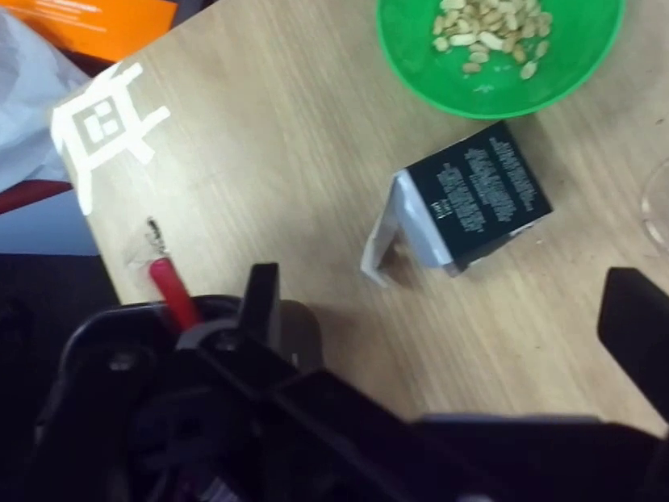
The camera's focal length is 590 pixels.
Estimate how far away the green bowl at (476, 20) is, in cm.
38.4
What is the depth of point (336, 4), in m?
0.48
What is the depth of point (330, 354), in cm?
45.4
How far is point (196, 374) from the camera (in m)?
0.11
